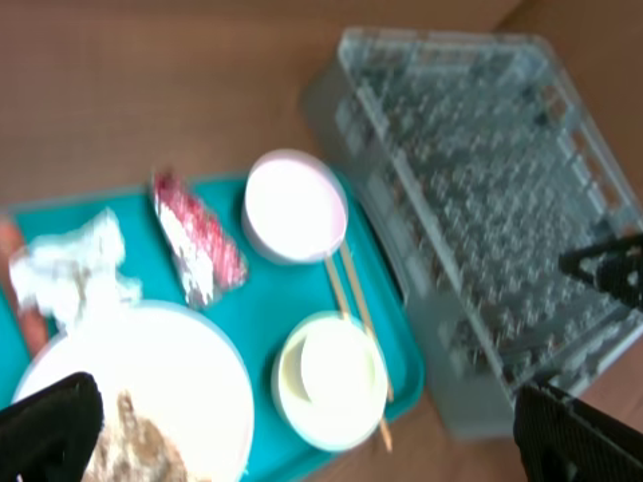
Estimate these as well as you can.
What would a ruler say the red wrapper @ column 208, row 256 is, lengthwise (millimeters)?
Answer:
111 mm or so.
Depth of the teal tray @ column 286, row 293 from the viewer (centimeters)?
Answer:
That's 47.3 cm.
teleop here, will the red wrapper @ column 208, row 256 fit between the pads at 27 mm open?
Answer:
no
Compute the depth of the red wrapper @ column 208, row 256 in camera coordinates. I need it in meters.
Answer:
Its depth is about 0.410 m.
